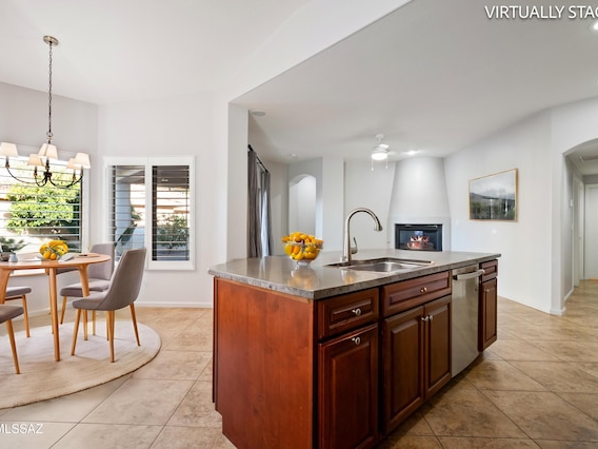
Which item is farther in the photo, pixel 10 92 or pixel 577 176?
pixel 577 176

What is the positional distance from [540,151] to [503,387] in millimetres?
3478

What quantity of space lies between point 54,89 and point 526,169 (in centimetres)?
659

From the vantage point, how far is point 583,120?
384 centimetres

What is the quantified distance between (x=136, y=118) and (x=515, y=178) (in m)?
5.64

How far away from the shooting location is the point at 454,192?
6.48 m

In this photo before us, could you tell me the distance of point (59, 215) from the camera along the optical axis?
395 cm

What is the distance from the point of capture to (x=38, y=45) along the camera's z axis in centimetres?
297

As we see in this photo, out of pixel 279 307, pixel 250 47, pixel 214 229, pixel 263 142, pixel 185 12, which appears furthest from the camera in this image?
pixel 263 142

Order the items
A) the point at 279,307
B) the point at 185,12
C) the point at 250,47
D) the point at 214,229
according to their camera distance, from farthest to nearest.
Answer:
the point at 214,229, the point at 250,47, the point at 185,12, the point at 279,307

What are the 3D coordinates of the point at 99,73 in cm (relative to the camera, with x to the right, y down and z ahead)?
(-237, -179, 350)

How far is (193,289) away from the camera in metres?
4.17

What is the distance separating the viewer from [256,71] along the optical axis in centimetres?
320

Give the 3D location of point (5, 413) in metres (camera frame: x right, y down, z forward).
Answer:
(-1.82, 1.17, 1.81)

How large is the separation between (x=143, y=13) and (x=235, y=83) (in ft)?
3.92

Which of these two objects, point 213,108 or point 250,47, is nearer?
point 250,47

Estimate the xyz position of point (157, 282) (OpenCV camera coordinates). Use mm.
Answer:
(-1981, 815, 4147)

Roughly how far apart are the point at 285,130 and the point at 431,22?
9.17ft

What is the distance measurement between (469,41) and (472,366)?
2.67 m

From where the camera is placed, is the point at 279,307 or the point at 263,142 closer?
the point at 279,307

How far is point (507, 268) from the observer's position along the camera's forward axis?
16.0ft

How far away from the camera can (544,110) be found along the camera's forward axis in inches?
164

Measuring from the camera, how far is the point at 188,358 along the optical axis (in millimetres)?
2608
